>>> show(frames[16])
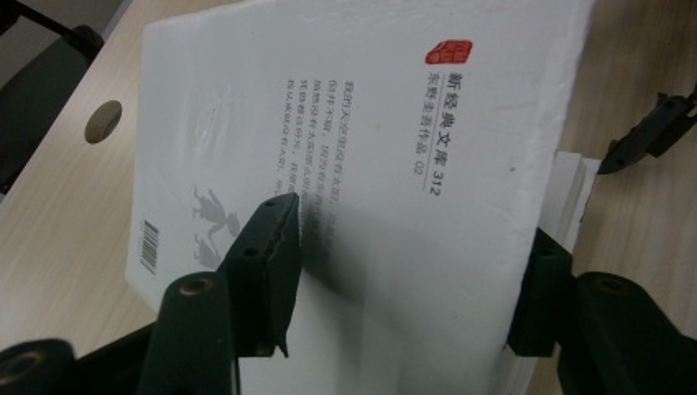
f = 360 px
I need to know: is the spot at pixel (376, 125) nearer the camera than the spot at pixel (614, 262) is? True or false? True
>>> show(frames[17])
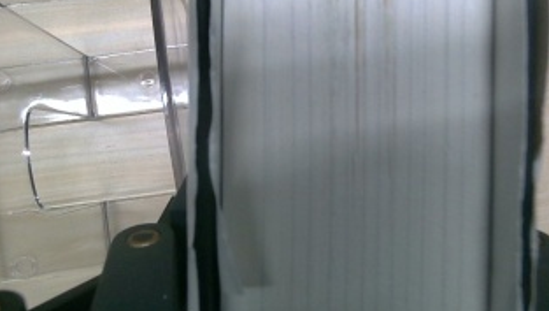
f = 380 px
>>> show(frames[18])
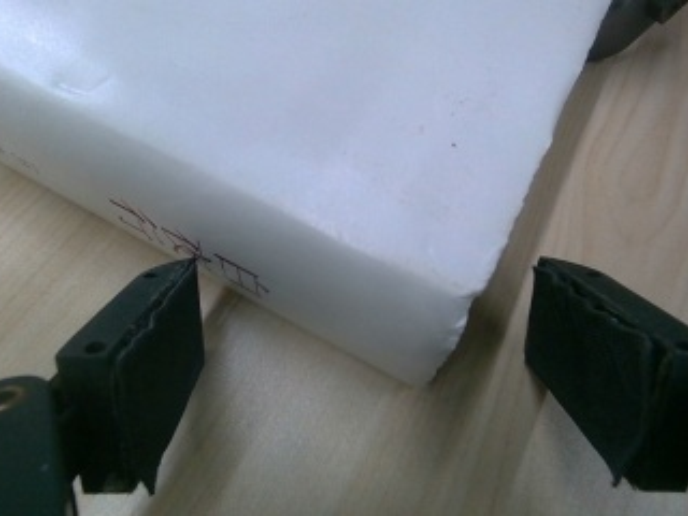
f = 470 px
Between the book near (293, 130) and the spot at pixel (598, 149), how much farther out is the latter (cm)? 5.9 centimeters
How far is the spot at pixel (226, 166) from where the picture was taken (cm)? 7.5 centimeters
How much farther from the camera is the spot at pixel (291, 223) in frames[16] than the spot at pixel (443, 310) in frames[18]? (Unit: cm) 2.4 centimeters
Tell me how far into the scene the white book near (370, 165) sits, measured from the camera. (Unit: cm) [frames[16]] 9.3 centimeters
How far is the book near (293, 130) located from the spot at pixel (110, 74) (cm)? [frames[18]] 3.5 centimeters
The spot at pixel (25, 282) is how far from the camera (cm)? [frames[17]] 24.8 centimeters
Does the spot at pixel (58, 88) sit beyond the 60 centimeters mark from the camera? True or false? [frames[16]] True
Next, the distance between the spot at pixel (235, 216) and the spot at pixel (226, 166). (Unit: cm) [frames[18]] 0.8 centimeters
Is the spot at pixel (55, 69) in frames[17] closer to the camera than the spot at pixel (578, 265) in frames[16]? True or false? False
